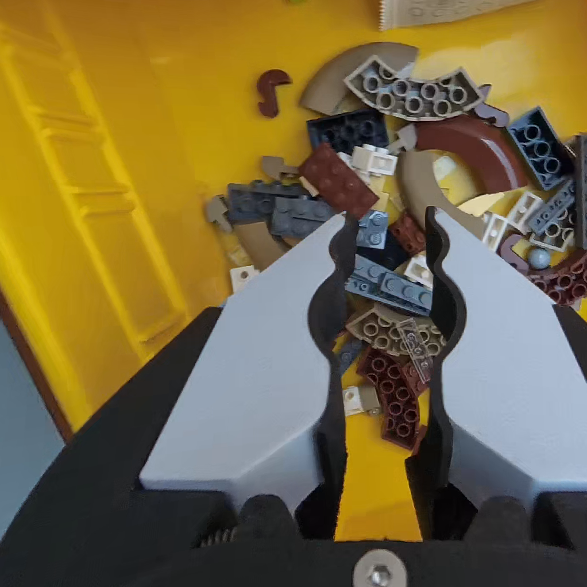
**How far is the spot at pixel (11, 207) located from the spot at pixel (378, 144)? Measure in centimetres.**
approx. 12.5 cm

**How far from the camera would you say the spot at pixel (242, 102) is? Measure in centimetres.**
approx. 20.2 cm

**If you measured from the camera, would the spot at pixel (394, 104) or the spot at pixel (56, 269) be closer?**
the spot at pixel (56, 269)

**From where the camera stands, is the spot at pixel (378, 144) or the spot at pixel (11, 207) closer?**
the spot at pixel (11, 207)

